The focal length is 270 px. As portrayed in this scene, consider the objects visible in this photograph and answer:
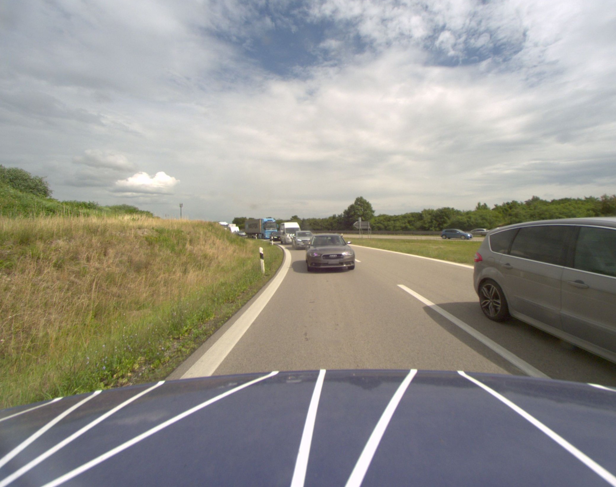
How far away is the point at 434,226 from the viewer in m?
66.9

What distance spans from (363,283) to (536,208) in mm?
68199

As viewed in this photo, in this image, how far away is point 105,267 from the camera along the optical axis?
8.79m

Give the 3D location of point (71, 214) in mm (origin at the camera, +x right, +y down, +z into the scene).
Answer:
(-17176, -2121, 20689)

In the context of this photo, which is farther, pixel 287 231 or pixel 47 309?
pixel 287 231

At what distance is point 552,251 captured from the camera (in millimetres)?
3255

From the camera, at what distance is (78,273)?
773cm

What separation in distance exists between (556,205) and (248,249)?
2461 inches

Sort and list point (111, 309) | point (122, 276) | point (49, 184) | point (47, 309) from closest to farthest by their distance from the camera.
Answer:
point (47, 309)
point (111, 309)
point (122, 276)
point (49, 184)

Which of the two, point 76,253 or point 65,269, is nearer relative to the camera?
point 65,269

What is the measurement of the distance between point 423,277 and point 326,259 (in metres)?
3.45

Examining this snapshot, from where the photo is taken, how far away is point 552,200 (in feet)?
206

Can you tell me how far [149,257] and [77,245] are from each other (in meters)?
2.35

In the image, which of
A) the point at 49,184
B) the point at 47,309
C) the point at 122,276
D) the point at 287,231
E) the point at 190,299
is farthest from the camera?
the point at 49,184

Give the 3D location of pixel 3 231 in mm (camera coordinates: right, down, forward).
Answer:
(-9199, -388, 8757)

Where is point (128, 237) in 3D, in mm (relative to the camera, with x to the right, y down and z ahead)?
(-7319, -269, 11559)

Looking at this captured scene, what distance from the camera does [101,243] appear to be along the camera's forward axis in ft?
32.8

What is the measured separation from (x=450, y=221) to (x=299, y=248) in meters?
56.0

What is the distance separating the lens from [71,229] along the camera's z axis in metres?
9.88

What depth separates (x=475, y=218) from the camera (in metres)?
58.3

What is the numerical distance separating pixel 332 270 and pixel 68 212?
70.5 ft

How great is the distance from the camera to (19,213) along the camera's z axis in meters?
14.4

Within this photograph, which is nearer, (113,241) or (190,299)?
(190,299)
